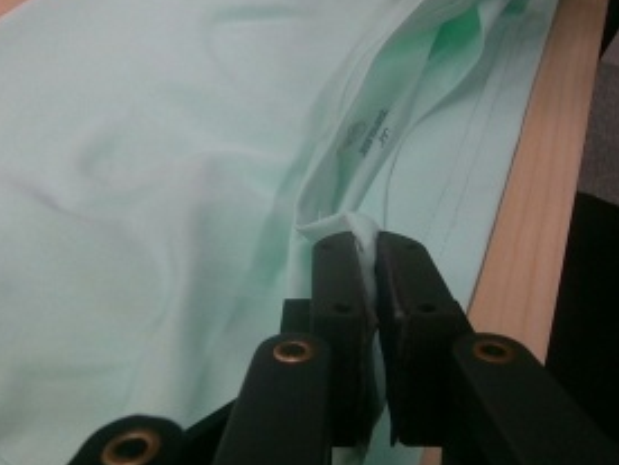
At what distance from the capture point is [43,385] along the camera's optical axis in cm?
12.2

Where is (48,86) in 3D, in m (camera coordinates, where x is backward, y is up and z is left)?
(-0.182, 0.054, 0.096)

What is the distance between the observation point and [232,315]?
0.135m

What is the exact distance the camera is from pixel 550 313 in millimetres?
141

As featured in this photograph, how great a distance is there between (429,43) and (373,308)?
139mm

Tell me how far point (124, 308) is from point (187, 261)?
22 millimetres

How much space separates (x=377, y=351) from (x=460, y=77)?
0.454 feet

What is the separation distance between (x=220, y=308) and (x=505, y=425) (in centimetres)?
9.3

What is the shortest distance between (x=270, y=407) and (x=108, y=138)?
13.8 centimetres

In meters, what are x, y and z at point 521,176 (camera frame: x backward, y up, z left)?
(-0.169, 0.020, -0.074)

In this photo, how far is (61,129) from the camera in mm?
170

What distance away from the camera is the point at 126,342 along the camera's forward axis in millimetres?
130

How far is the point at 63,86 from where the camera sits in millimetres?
182

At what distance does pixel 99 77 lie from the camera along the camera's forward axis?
187 mm

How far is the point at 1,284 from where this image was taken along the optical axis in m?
0.137

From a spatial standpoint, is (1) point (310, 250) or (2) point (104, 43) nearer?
(1) point (310, 250)

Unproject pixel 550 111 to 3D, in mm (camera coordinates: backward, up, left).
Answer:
(-189, 47, -95)

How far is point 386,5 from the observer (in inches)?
8.60

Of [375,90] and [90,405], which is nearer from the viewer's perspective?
[90,405]

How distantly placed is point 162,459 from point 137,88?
0.159 m

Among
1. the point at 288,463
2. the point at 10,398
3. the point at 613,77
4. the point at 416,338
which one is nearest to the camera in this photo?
the point at 288,463

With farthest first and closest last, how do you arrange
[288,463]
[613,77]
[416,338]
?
1. [613,77]
2. [416,338]
3. [288,463]

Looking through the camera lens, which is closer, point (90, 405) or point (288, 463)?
point (288, 463)
